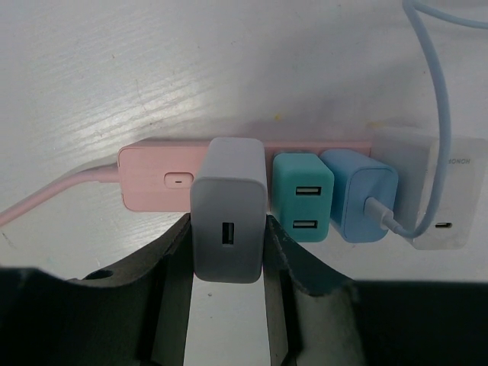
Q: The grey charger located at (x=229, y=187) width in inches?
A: 1.2
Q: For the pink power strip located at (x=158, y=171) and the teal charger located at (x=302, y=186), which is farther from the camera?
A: pink power strip
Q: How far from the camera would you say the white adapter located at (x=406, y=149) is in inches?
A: 5.8
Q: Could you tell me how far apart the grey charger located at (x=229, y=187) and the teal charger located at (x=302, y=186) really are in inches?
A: 1.6
